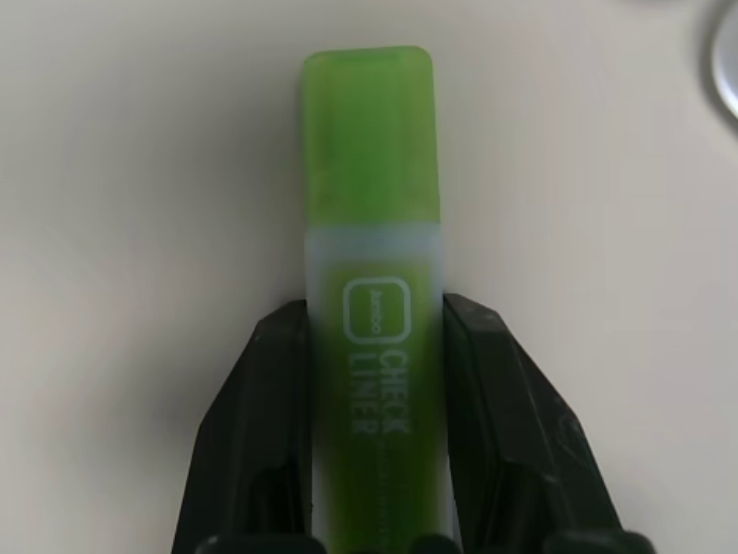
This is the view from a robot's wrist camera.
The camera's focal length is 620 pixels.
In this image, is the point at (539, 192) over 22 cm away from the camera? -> Nope.
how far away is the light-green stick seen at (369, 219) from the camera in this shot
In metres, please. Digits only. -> 0.109
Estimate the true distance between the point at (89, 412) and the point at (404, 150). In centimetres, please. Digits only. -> 8.0
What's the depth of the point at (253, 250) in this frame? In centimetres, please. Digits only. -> 12.4
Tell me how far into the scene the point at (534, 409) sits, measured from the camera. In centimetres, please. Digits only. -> 8.8
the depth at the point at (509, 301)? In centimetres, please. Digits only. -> 12.5
